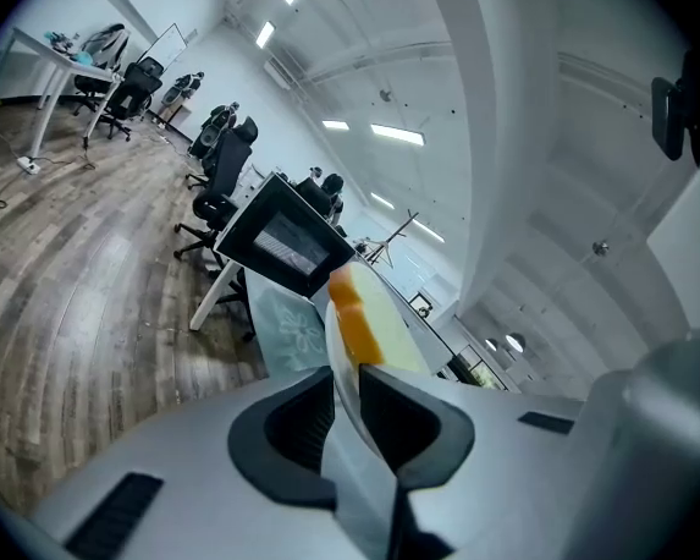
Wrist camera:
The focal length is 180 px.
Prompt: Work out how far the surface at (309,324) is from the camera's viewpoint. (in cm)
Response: 54.3cm from the camera.

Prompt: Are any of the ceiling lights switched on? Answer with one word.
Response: Yes

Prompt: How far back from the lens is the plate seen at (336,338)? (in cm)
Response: Roughly 11.5cm from the viewpoint.

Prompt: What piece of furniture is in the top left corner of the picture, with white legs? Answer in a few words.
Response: A white table

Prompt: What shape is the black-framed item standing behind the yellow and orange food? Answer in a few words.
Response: Rectangular

